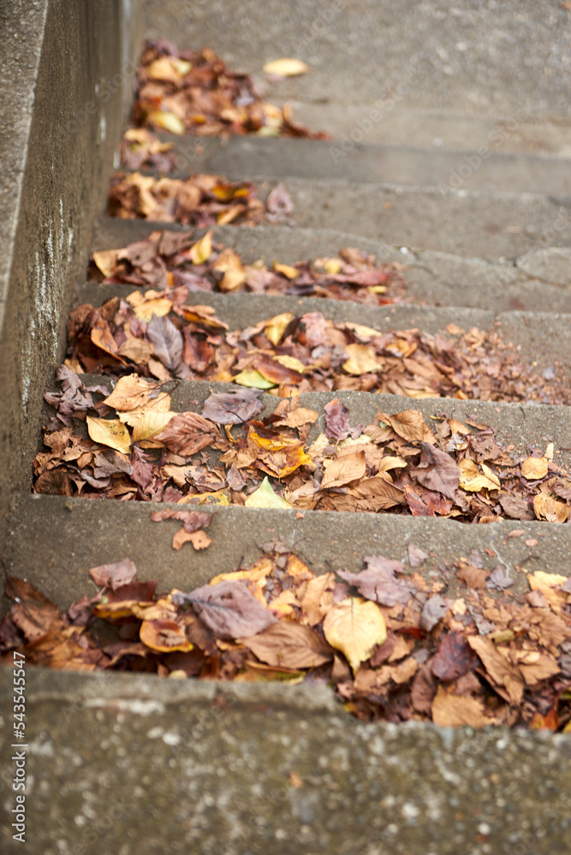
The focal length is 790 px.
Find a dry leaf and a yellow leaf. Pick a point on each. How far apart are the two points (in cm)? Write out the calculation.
Dry leaf: at (289, 646), depth: about 77.3 cm
Yellow leaf: at (354, 628), depth: about 78.4 cm
Gap in the image plane: about 6.6 cm
Depth gap = 78.4 - 77.3 = 1.1 cm
Total distance = sqrt(gap in the image plane^2 + depth gap^2) = sqrt(6.6^2 + 1.1^2) = 6.7 cm
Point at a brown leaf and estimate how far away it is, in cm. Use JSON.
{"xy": [228, 610], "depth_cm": 78.9}
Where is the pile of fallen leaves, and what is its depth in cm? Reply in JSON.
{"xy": [236, 274], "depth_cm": 128.9}
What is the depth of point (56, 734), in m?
0.631
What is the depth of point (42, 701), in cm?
64.1
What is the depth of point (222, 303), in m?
1.194
